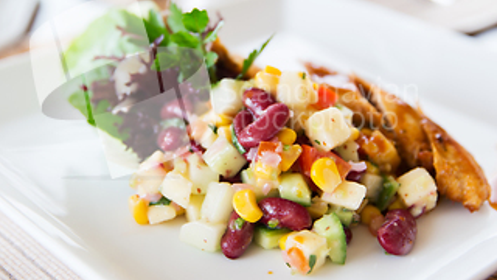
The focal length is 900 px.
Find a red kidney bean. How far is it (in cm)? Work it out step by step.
Position in the image: (283, 213)
Endpoints: (260, 207), (309, 221)
Apparent size = √((309 − 260)² + (221 − 207)²) = 51 px
Physical size ≈ 1.9 cm
Depth = focal length × physical size / apparent size = 900 × 1.9 / 51 = 33.5 cm
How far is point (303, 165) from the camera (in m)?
0.343
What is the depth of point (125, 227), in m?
0.344
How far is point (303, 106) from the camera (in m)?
0.354
